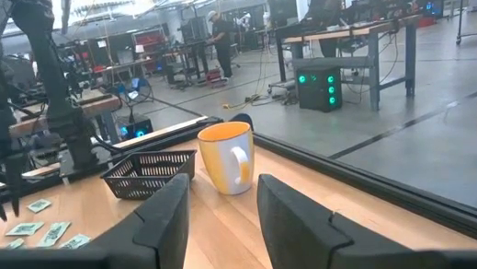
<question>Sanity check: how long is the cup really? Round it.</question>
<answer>5 inches</answer>
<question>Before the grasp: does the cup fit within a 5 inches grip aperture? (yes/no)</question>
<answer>yes</answer>
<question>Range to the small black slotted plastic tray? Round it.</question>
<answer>24 inches</answer>
